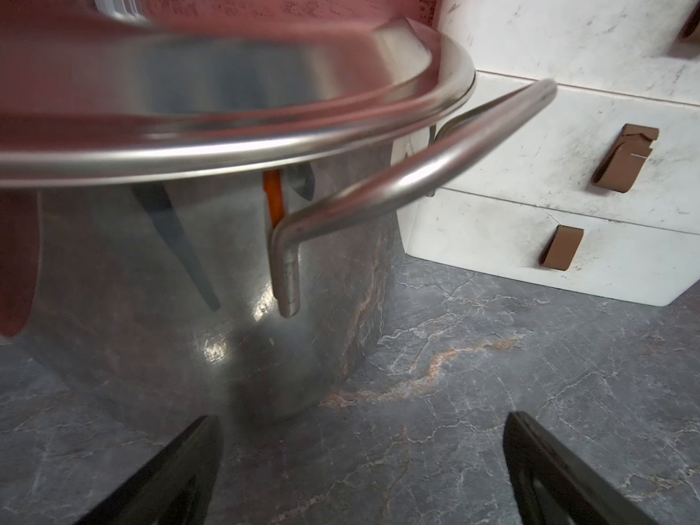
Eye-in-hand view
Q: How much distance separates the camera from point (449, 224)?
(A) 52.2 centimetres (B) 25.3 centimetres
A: B
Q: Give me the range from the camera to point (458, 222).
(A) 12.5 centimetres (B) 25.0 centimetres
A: B
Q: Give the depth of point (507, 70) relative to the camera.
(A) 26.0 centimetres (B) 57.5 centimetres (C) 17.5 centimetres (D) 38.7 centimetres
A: C
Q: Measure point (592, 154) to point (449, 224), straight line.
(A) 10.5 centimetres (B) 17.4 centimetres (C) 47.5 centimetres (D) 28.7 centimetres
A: A
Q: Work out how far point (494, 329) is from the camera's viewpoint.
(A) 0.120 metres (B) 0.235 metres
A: B
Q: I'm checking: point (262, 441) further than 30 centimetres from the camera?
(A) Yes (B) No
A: B
